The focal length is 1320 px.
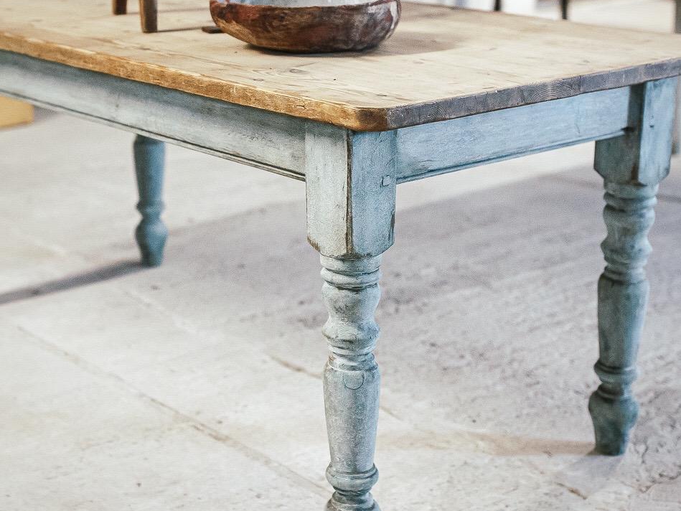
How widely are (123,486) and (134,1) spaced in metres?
1.13

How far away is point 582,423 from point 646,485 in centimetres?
28

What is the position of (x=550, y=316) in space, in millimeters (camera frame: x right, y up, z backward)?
(505, -146, -3186)

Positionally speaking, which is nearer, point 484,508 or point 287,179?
point 484,508

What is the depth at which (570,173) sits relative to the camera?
4.57m

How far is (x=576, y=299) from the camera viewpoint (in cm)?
329

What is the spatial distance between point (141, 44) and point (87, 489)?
801mm

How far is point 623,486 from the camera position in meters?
2.36

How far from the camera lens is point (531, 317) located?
3.18 metres

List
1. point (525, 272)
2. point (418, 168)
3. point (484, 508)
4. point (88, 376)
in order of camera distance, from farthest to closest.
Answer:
point (525, 272) → point (88, 376) → point (484, 508) → point (418, 168)

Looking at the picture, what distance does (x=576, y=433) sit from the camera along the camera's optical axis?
2.59 metres

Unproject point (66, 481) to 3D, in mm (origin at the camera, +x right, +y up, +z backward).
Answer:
(-499, -411, -2394)

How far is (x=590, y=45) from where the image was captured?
2273 millimetres

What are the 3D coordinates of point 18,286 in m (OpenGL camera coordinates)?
(-0.85, -0.08, -3.44)

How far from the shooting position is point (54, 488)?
236cm

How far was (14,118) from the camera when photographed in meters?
5.34

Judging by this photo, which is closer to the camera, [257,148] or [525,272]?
[257,148]

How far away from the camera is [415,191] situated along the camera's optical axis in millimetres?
4365

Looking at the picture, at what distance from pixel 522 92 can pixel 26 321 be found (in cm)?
168

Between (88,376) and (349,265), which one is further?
(88,376)

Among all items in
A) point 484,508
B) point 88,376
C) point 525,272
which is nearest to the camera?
point 484,508

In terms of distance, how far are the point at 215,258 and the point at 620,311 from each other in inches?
60.7

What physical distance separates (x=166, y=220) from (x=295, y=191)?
0.51m
